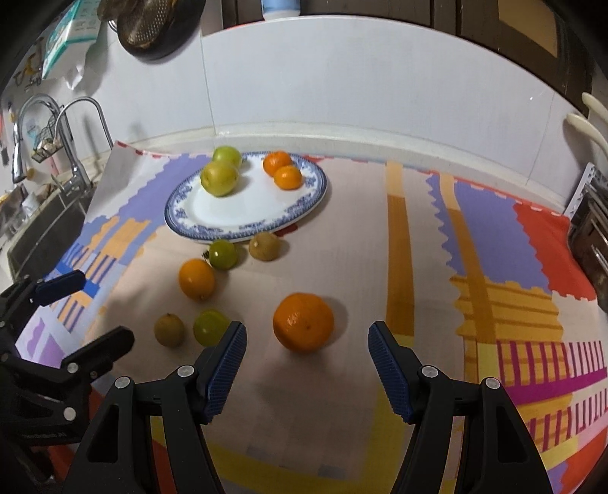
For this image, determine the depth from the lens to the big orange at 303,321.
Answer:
14.1 cm.
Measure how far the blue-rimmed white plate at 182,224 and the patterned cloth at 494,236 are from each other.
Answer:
39.5 cm.
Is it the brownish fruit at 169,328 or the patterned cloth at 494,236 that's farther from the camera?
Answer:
The patterned cloth.
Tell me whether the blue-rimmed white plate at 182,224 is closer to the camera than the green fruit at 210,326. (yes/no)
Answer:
No.
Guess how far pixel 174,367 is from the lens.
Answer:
14.7 cm.
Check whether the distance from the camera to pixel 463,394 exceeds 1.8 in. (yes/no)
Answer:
Yes.
